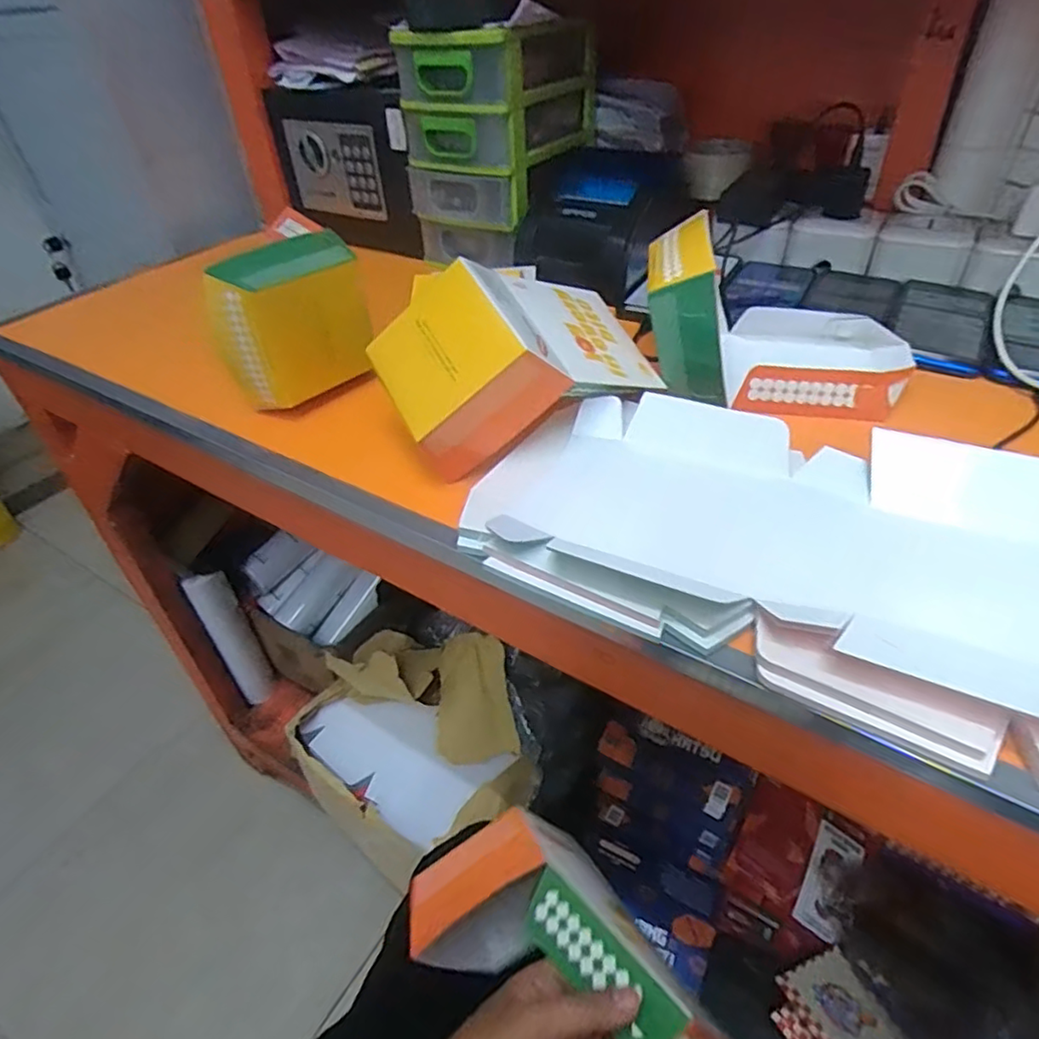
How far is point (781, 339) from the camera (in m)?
0.404
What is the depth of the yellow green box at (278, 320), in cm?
48.3
